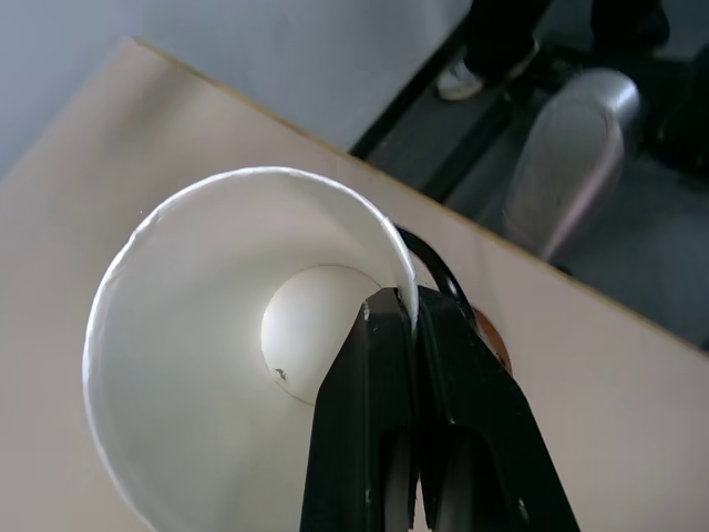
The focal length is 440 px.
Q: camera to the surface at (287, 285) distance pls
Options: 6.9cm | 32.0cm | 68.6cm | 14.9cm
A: 14.9cm
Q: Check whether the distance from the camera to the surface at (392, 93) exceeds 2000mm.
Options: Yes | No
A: No
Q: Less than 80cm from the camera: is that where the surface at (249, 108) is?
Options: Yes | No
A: Yes
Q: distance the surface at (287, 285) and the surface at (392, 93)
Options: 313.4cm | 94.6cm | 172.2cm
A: 94.6cm
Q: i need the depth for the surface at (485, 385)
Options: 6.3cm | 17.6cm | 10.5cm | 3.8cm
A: 6.3cm
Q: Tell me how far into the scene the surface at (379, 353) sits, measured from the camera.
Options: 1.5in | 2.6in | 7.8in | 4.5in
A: 2.6in
